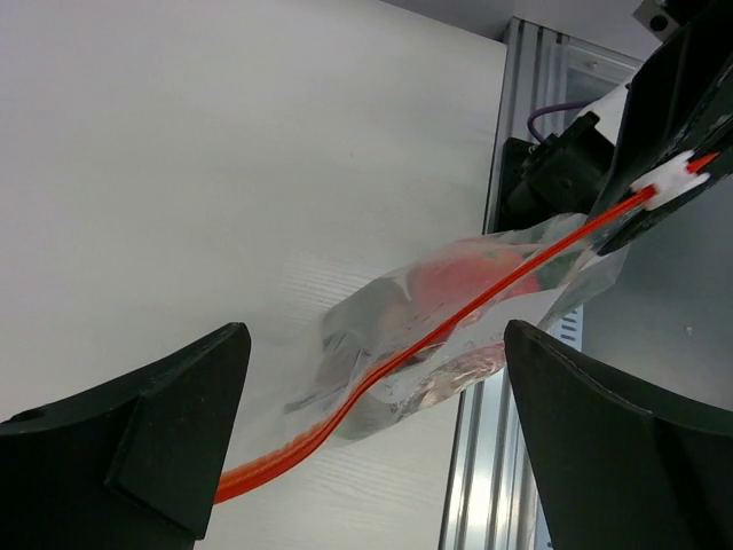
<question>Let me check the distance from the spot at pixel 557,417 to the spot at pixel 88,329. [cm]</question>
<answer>42.3 centimetres.</answer>
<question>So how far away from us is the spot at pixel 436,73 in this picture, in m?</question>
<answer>0.579 metres.</answer>
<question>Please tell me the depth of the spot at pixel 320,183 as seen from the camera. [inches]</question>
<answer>19.5 inches.</answer>
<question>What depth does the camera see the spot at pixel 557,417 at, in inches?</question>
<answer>4.2 inches.</answer>
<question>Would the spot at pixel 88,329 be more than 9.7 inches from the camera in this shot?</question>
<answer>Yes.</answer>
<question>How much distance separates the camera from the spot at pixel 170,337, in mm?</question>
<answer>415 millimetres.</answer>
